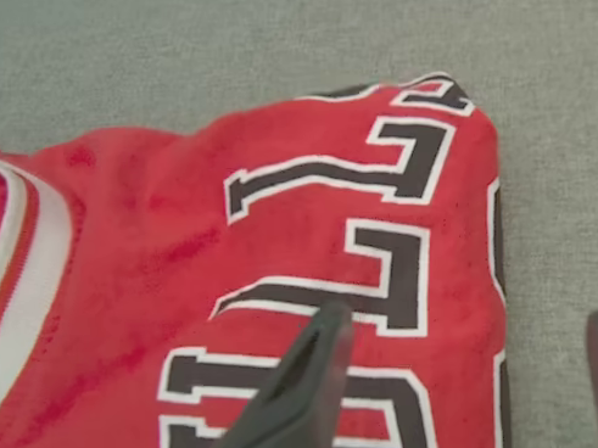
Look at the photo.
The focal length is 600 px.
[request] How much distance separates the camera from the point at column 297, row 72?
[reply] about 0.246 m
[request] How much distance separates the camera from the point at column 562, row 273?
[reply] about 0.156 m
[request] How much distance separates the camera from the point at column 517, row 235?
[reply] about 0.168 m
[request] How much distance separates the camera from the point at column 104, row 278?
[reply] about 0.175 m
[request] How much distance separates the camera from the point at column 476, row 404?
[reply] about 0.123 m
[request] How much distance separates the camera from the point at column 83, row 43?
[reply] about 0.314 m
